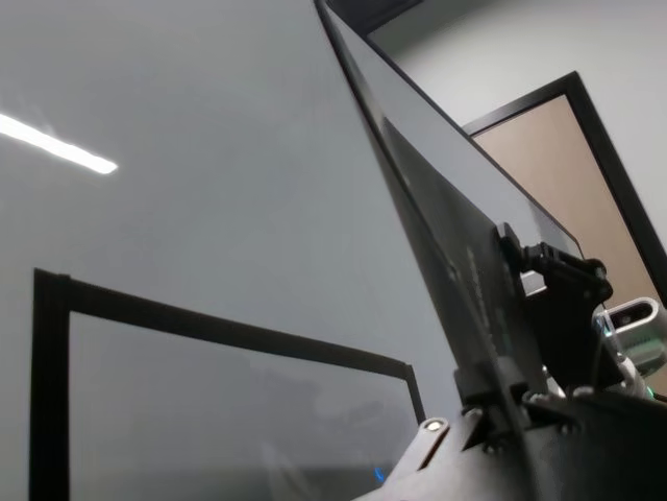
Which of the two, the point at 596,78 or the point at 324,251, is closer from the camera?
the point at 324,251

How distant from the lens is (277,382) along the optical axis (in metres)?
0.36

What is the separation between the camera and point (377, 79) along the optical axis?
74.9cm

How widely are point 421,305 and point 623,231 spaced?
4.413ft

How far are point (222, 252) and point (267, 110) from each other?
158 mm

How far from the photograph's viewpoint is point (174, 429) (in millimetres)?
286

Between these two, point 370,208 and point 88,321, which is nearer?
point 88,321

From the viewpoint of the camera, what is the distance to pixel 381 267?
54.3 centimetres

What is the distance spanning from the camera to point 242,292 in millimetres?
364

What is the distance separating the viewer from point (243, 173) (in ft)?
1.37

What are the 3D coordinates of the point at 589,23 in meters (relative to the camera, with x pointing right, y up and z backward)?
(0.789, 0.758, -2.009)

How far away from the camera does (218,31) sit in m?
0.45

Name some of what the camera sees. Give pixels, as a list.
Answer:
- poster [417, 199]

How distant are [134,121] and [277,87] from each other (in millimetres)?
188

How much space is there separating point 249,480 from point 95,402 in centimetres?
9.2

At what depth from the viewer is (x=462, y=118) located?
6.965 ft

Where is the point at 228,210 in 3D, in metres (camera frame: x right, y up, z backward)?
(-0.069, 0.032, -0.386)
